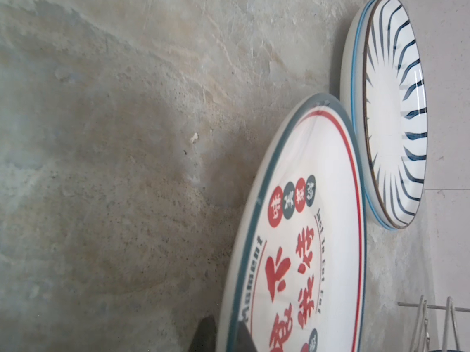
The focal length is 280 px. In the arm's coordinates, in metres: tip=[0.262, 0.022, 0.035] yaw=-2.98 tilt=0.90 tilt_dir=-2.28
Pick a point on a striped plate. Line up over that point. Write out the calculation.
Striped plate: pixel (389, 111)
Where the gripper would land: (166, 307)
Error right in the image ≈ 0.254 m
Error up in the image ≈ 0.122 m
Image right, in the arm's axes = (cos(yaw), sin(yaw)) = (cos(-2.98), sin(-2.98)) = (-0.987, -0.161)
Image up, in the arm's axes = (-sin(yaw), cos(yaw)) = (0.161, -0.987)
Move = error right × image right + error up × image up = 0.254 × (-0.987, -0.161) + 0.122 × (0.161, -0.987) = (-0.231, -0.161) m
Goal = tip + move = (0.262, 0.022) + (-0.231, -0.161) = (0.031, -0.139) m
Length of the move = √((-0.231)² + (-0.161)²) = 0.282 m
Lined up to begin with (within 0.02 m)? 0.282 ≥ 0.02, so no
